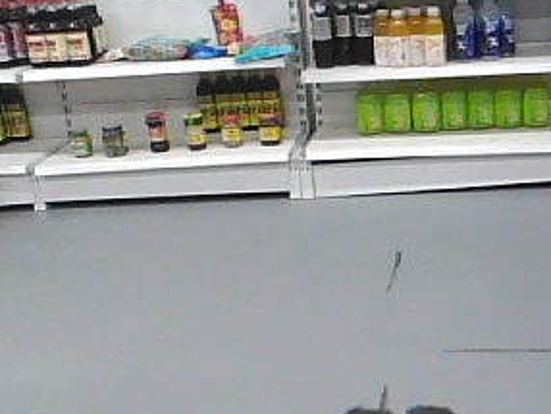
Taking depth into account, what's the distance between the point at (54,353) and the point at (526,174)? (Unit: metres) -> It's about 1.644 m.
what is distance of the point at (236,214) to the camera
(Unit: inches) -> About 126.5 in.
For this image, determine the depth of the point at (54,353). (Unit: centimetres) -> Depth: 236.4 cm.
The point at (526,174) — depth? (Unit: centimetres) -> Maybe 315.3 cm.
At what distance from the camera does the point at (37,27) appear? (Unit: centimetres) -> 338.6 cm from the camera.
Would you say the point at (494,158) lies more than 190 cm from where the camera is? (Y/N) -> Y.
